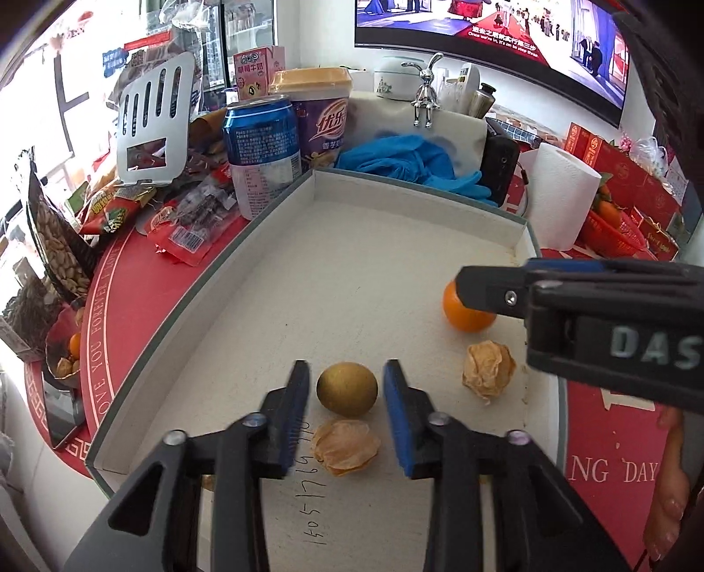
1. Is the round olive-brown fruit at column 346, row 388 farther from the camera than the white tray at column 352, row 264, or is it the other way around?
the white tray
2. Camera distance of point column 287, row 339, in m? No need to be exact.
0.15 m
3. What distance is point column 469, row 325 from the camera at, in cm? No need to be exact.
14 cm
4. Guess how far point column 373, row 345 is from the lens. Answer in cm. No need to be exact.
15 cm
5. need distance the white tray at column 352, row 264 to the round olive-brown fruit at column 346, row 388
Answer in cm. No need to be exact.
10 cm
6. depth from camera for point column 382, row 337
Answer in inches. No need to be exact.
6 in
